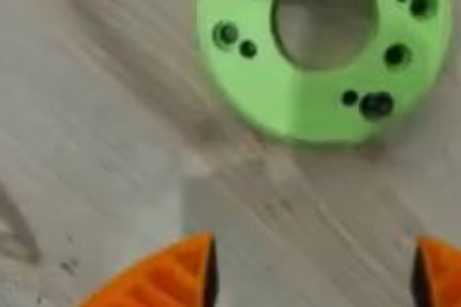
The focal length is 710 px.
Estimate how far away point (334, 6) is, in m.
0.259
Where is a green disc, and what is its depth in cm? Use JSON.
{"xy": [317, 107], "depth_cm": 25.4}
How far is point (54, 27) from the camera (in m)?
0.262
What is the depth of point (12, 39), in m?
0.263
